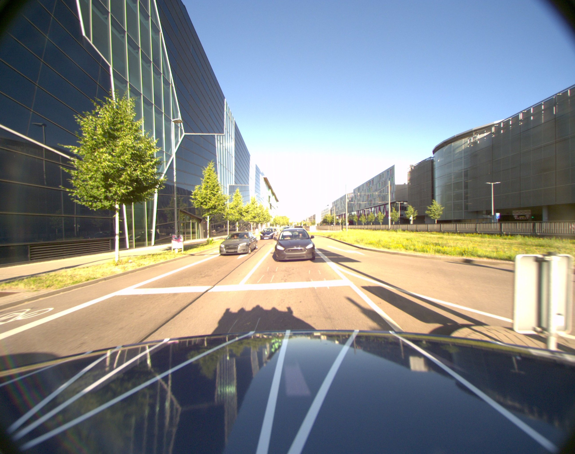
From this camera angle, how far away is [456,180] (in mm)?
54881

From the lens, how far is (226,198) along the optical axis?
18766 mm

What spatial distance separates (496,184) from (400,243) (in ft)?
162

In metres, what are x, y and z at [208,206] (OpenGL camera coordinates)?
(-7.00, 1.99, -17.64)

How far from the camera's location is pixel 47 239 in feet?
32.4

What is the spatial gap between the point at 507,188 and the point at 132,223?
217 feet

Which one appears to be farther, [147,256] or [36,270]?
[147,256]

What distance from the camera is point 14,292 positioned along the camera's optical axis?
5.67 metres

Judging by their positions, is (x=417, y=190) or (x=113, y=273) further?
(x=417, y=190)

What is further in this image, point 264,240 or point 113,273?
point 264,240

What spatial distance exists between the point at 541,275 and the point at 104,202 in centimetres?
1592

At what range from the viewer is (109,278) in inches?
289

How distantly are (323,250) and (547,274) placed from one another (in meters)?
8.97

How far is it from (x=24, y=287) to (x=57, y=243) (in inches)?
226

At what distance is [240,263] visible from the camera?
9.81 metres

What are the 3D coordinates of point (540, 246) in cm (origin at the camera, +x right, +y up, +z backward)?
(1470, -102, -1178)

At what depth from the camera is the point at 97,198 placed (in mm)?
8502

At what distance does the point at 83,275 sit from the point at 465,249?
17.6m

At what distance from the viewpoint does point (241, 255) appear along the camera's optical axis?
12434 mm

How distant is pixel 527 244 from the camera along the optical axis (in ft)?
44.5

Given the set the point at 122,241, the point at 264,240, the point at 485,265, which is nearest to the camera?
the point at 485,265

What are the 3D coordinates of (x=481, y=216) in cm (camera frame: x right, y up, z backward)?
(4821, 316, -5053)

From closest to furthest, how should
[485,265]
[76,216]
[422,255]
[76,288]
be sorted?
[76,288]
[485,265]
[422,255]
[76,216]
